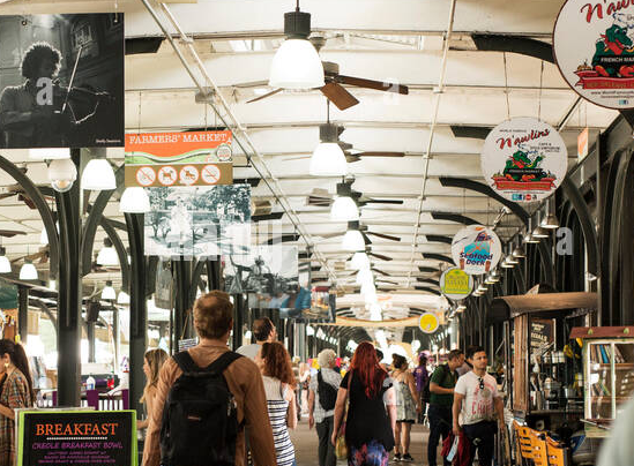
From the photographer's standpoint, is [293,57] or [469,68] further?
[469,68]

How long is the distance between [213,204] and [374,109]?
8.19ft

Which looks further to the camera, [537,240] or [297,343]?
[297,343]

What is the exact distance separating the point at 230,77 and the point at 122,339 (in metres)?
42.2

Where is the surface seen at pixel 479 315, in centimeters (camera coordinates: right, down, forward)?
(440, 225, 3917)

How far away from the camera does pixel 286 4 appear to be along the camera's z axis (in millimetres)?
12502

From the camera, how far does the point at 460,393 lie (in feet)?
56.7

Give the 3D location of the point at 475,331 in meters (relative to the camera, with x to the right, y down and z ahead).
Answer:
(4.35, 2.73, 39.84)

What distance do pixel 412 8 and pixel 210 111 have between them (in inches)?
184

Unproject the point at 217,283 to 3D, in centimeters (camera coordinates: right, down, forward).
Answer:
(-190, 96, 2739)

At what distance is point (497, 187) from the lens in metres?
13.1

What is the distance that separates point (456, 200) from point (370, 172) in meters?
4.33

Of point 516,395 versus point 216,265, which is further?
point 216,265

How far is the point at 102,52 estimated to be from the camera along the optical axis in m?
9.35

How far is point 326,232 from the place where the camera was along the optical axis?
29.9 meters

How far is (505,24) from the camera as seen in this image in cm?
1246

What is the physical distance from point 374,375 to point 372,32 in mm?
3168

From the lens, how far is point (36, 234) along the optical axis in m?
27.7

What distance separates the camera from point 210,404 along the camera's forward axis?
21.6 feet

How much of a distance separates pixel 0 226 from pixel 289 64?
769 inches

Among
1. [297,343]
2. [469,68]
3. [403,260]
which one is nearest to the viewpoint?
[469,68]

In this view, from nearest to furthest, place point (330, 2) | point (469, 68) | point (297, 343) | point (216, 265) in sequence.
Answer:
point (330, 2), point (469, 68), point (216, 265), point (297, 343)

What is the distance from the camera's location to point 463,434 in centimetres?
1705
